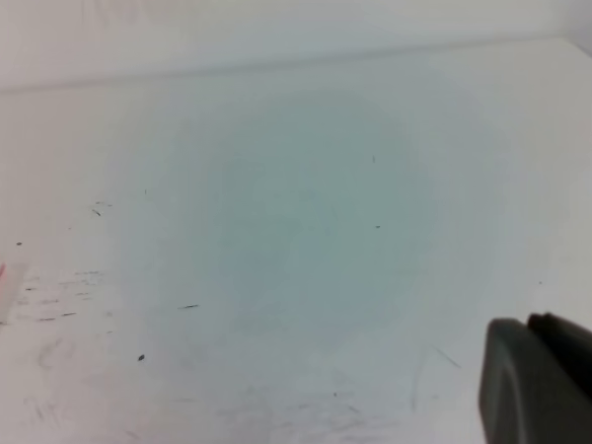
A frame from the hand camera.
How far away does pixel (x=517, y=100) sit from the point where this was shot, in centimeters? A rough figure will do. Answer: 55 centimeters or so.
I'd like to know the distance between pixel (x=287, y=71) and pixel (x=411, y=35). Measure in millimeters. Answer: They're about 142 millimeters apart.
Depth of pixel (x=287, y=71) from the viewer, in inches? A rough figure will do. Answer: The depth is 25 inches.
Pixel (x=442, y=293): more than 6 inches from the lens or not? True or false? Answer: True.
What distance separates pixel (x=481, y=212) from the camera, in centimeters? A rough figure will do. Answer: 41 centimeters or so.
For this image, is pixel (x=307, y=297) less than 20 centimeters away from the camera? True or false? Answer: False.
